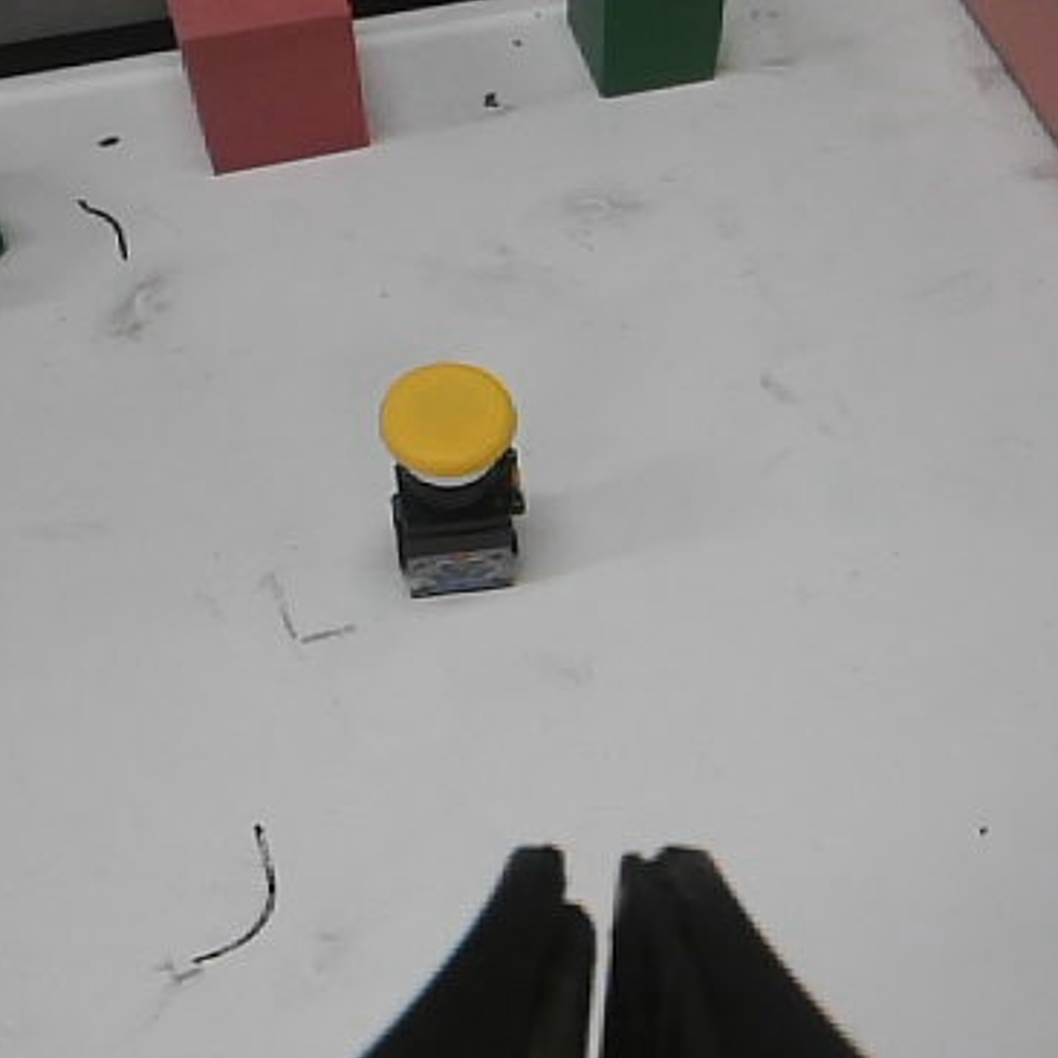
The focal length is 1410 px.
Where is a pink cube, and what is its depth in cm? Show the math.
Pixel: (273, 76)
Edge pixels: (193, 86), (356, 59)
Span in the image = √((356 - 193)² + (86 - 59)²) = 165 px
Real span ≈ 5.7 cm
Depth = focal length · real span / span in the image = 1410 · 5.7 / 165 = 48.7 cm
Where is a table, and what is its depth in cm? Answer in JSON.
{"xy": [912, 718], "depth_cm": 43.6}
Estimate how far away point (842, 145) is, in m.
0.556
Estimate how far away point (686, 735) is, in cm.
42.8
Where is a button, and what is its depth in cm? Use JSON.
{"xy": [455, 472], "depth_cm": 38.7}
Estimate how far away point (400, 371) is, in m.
0.490
